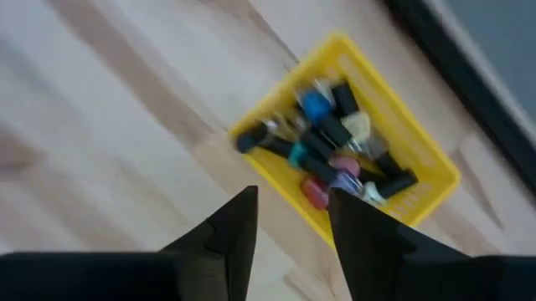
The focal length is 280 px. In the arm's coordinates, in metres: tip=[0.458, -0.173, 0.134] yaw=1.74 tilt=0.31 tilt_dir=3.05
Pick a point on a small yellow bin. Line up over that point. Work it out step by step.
Small yellow bin: at (420, 196)
Spot straight below the gripper: (271, 169)
Offset right in the image ≈ 0.116 m
Offset up in the image ≈ -0.021 m
Image right, in the arm's axes = (cos(yaw), sin(yaw)) = (cos(1.74), sin(1.74)) = (-0.168, 0.986)
Image up, in the arm's axes = (-sin(yaw), cos(yaw)) = (-0.986, -0.168)
Move = offset right × image right + offset up × image up = 0.116 × (-0.168, 0.986) + (-0.021) × (-0.986, -0.168) = (0.001, 0.118) m
New position = tip + move = (0.458, -0.173) + (0.001, 0.118) = (0.459, -0.055) m
Length of the move = √(0.001² + 0.118²) = 0.118 m
Lined up already (within 0.02 m)? 0.118 ≥ 0.02, so no
